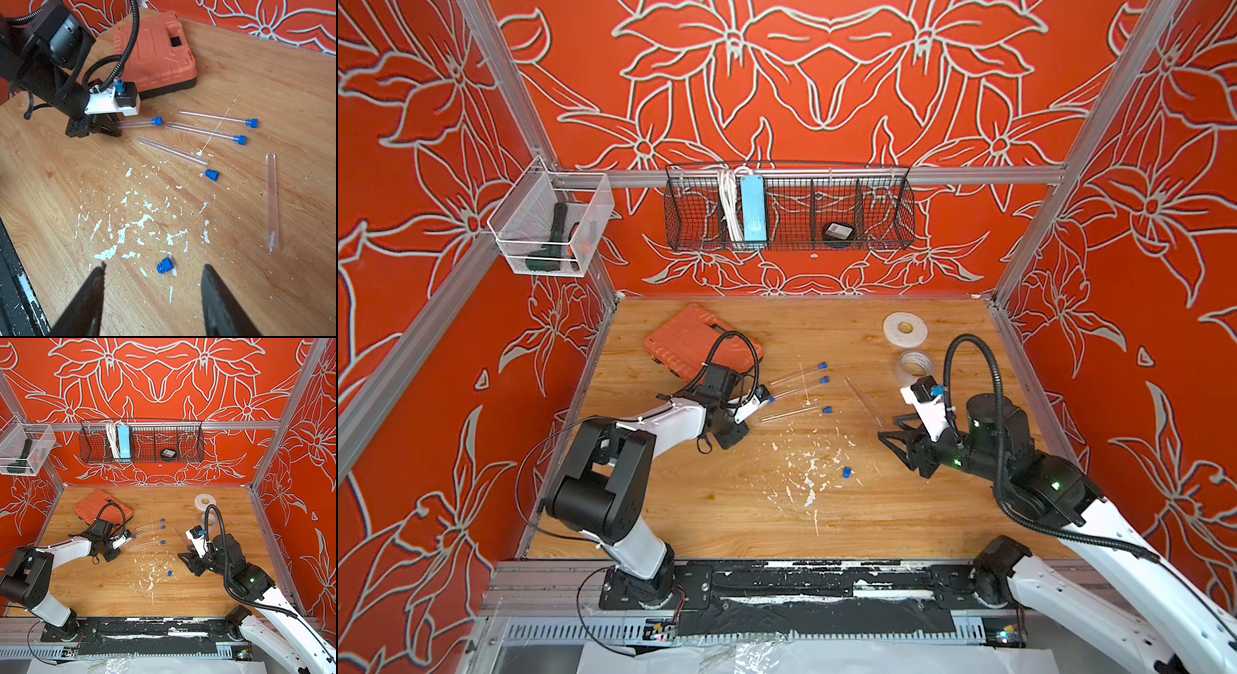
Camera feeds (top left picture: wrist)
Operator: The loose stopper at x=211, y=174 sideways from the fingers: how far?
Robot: 9.6 cm to the right.
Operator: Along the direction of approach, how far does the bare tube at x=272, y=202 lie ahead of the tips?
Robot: 19.7 cm.
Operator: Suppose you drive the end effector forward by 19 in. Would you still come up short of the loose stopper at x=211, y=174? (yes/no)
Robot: No.
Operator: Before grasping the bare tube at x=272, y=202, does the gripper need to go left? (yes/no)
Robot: No.
